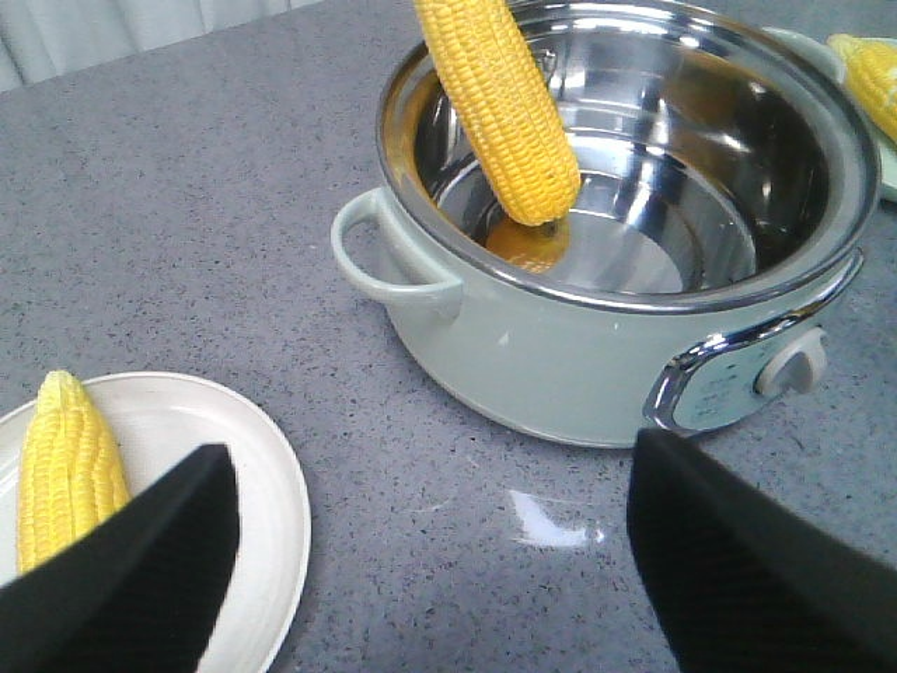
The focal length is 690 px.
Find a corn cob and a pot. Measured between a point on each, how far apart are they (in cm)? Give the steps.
Corn cob: at (484, 62), depth: about 35.0 cm
Pot: at (723, 206), depth: about 41.2 cm
Difference in the image plane: about 15.9 cm
Depth difference = 41.2 - 35.0 = 6.2 cm
Distance = sqrt(difference in the image plane^2 + depth difference^2) = sqrt(15.9^2 + 6.2^2) = 17.1 cm
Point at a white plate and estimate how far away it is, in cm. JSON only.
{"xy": [163, 414], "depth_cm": 38.1}
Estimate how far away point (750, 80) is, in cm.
38.5
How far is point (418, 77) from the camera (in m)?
0.376
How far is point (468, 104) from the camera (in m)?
0.365
